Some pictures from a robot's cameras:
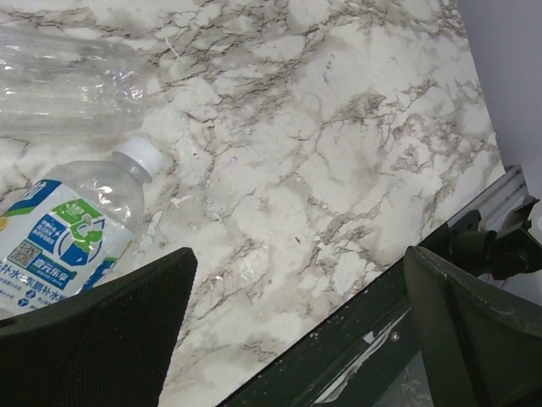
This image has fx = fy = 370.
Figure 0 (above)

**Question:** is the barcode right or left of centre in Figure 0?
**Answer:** Left.

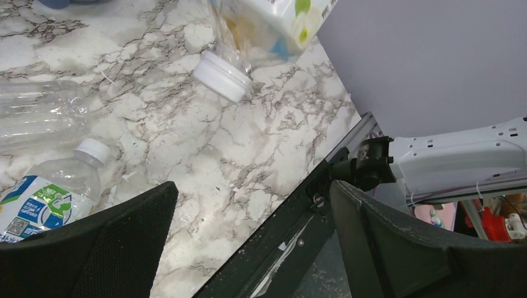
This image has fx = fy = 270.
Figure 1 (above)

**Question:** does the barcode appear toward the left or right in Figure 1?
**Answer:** Left.

